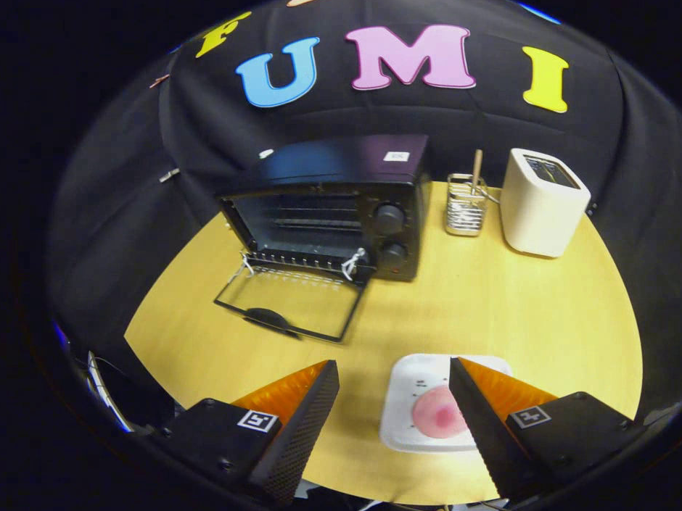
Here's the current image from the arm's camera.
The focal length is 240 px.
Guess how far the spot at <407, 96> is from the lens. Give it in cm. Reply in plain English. The camera is separated from the spot at <407, 96> by 52.4 centimeters.
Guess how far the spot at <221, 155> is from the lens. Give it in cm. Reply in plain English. The camera is separated from the spot at <221, 155> by 83.3 centimeters.
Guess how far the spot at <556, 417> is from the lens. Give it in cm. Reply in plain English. The camera is separated from the spot at <556, 417> by 3.6 centimeters.
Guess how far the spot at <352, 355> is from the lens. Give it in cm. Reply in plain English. The camera is separated from the spot at <352, 355> by 30.3 centimeters.
